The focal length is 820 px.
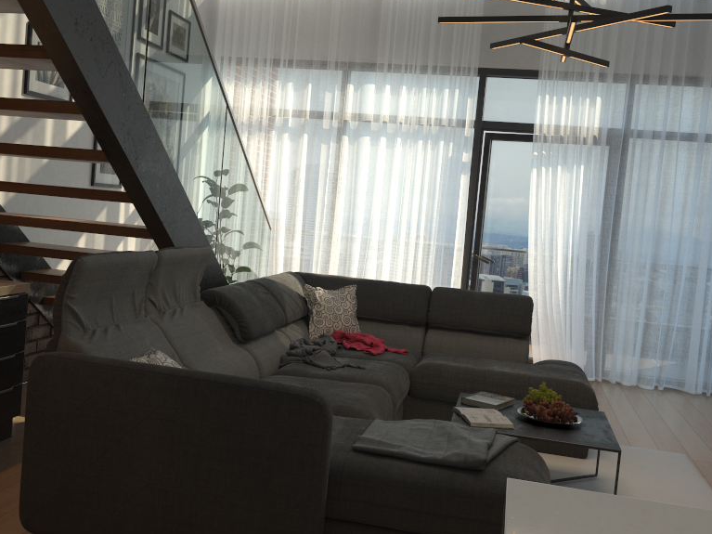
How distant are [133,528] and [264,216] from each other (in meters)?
3.05

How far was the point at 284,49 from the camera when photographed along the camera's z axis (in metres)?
7.02

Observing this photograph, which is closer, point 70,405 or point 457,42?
point 70,405

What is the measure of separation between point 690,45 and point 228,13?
3.79 meters

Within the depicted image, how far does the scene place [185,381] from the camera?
265 cm

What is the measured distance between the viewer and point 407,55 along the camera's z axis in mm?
7006

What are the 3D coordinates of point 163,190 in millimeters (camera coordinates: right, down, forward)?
(-893, -354, 3782)

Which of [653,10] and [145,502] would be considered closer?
[145,502]

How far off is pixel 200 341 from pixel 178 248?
434 mm

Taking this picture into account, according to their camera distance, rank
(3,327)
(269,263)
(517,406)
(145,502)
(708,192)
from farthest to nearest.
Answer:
(269,263) → (708,192) → (517,406) → (3,327) → (145,502)

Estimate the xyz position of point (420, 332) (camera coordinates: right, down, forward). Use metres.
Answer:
(0.41, 0.41, 5.29)

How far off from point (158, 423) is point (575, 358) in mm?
4615

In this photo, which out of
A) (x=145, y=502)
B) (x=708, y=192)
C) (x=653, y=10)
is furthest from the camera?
(x=708, y=192)

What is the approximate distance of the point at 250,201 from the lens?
517 centimetres

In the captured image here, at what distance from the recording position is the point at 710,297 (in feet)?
21.5

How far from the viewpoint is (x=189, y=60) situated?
4.03 metres

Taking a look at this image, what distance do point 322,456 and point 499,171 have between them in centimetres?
505

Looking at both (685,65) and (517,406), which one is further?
(685,65)

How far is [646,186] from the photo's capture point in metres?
6.55

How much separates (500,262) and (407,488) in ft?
15.8

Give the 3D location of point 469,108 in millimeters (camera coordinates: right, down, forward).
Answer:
(926, -1302, 6792)

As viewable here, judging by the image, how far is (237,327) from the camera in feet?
13.4

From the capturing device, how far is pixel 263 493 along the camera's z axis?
260 cm
